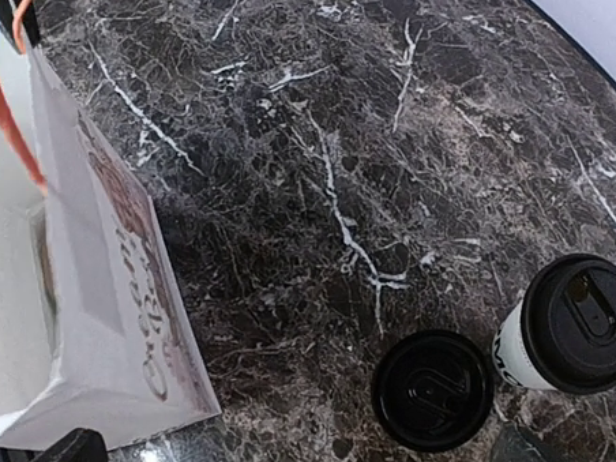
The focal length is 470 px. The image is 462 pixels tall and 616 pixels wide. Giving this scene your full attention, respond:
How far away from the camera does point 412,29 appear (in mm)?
497

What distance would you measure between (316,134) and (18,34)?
306mm

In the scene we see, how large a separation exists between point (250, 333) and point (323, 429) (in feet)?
0.320

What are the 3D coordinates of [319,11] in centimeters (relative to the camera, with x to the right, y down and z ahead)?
(1.5, -26.2, 51.7)

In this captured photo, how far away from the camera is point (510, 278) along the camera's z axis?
14.77 inches

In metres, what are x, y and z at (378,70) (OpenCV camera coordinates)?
(0.075, -0.171, 0.474)

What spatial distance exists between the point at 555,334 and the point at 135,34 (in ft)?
1.809

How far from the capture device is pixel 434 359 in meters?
0.329

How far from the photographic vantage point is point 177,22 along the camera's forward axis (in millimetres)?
527

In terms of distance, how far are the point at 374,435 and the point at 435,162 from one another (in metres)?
0.248

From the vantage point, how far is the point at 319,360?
35.9cm

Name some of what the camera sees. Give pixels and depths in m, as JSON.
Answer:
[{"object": "loose black plastic lid", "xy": [432, 391], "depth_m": 0.324}, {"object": "takeout coffee", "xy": [575, 330], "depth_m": 0.238}, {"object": "dark marble-patterned tabletop", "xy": [419, 101], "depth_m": 0.453}]

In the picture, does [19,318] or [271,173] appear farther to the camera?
[271,173]

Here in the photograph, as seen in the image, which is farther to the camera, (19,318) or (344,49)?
(344,49)

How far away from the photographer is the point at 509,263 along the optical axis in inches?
14.98

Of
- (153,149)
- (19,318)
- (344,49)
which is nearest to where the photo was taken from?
(19,318)

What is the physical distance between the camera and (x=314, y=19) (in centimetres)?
51.1

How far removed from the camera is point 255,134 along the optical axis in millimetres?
448
